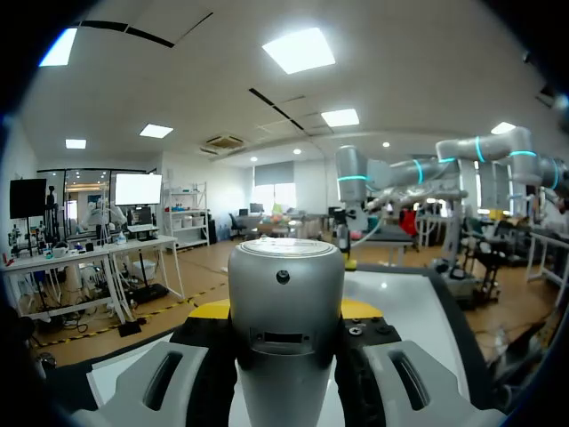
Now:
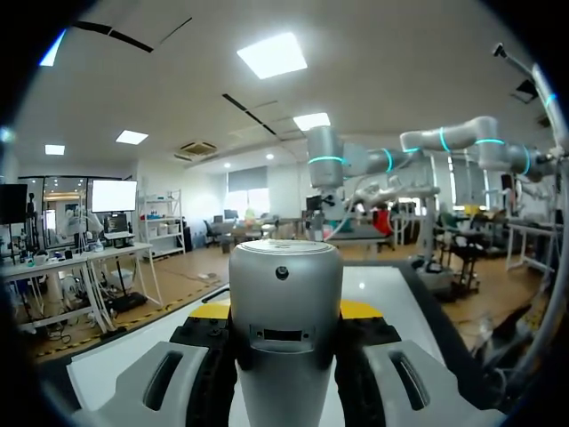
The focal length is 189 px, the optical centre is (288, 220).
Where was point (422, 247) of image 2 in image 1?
[447, 251]
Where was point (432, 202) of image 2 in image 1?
[459, 205]
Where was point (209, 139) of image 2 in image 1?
[235, 133]
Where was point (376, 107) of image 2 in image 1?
[404, 104]
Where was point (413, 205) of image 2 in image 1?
[440, 205]
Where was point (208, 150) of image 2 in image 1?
[234, 144]
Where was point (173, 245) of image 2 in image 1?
[198, 237]
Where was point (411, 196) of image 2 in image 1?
[438, 198]
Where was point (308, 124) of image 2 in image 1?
[337, 121]
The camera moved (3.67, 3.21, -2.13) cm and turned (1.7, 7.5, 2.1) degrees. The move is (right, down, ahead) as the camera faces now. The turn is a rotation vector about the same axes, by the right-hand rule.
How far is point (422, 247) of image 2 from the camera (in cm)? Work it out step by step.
In image 1: (447, 251)
Lens distortion: too large to triangulate
Depth by eye ≈ 184.4 cm
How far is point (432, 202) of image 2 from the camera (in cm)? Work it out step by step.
In image 1: (459, 205)
Lens distortion: too large to triangulate
Depth by eye ≈ 176.0 cm
